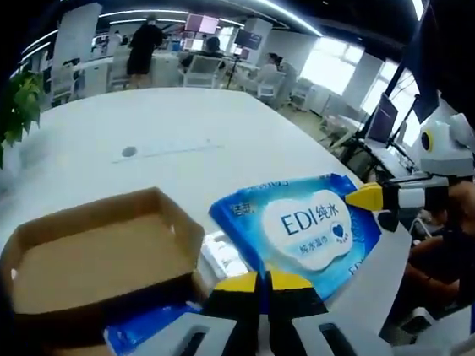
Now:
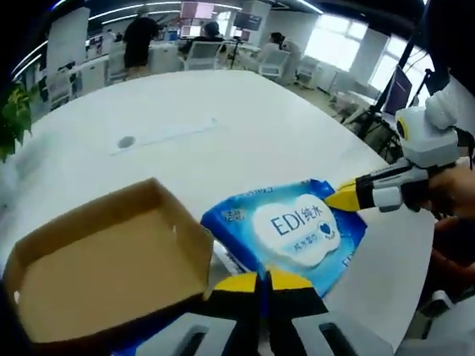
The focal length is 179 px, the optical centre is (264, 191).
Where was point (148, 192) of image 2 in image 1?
[149, 199]
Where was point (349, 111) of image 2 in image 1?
[339, 135]
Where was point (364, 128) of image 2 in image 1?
[349, 153]
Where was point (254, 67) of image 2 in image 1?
[252, 87]
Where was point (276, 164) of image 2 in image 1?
[261, 183]
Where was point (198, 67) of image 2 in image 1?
[196, 82]
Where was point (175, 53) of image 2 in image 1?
[176, 65]
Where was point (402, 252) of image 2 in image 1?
[375, 266]
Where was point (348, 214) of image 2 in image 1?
moved
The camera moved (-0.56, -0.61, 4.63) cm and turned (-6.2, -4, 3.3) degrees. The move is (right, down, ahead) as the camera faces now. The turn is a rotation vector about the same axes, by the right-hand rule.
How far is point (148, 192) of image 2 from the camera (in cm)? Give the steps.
Match in image 1: (149, 199)
Lens distortion: too large to triangulate
Depth ≈ 18.9 cm
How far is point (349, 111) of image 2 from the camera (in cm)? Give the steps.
Match in image 1: (339, 135)
Lens distortion: too large to triangulate
Depth ≈ 200.2 cm
